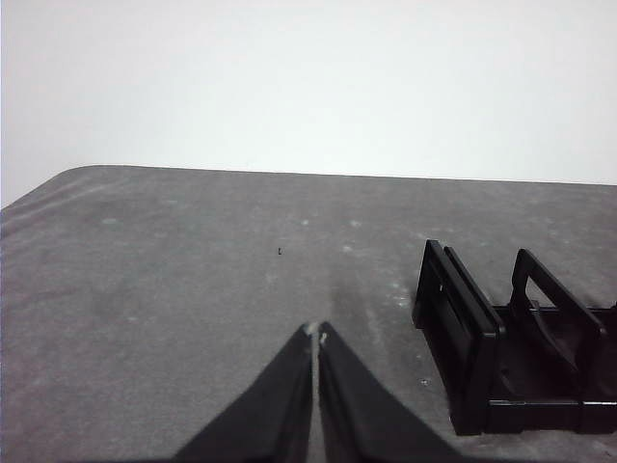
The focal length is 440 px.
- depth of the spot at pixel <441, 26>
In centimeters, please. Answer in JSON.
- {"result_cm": 66}
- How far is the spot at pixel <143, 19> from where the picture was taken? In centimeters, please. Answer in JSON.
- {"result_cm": 65}
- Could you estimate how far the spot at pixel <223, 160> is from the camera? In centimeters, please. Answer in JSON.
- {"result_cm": 74}
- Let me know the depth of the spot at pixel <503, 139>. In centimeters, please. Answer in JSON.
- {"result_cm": 73}
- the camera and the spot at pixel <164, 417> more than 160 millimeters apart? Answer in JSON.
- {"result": true}
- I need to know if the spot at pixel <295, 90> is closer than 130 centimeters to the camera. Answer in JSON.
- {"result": true}
